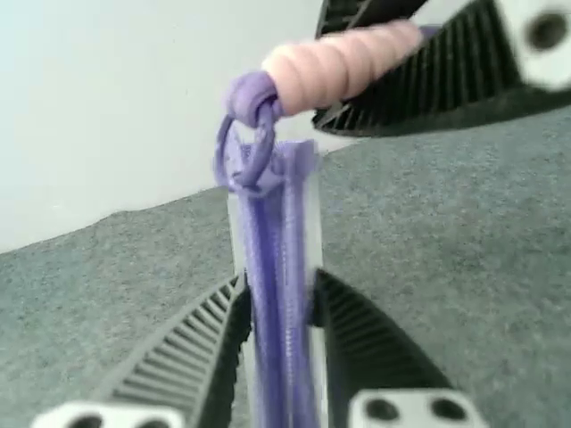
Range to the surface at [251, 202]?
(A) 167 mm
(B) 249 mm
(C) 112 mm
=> (C) 112 mm
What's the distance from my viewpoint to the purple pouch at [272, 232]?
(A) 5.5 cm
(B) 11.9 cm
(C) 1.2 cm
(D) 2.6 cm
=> (B) 11.9 cm
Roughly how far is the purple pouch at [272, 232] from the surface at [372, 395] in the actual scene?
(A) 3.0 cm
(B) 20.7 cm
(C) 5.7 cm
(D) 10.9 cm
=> (C) 5.7 cm
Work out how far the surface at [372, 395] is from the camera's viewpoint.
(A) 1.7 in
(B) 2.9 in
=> (B) 2.9 in
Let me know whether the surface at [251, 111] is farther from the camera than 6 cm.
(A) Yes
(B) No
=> (A) Yes
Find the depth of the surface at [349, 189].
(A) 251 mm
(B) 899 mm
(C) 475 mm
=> (C) 475 mm
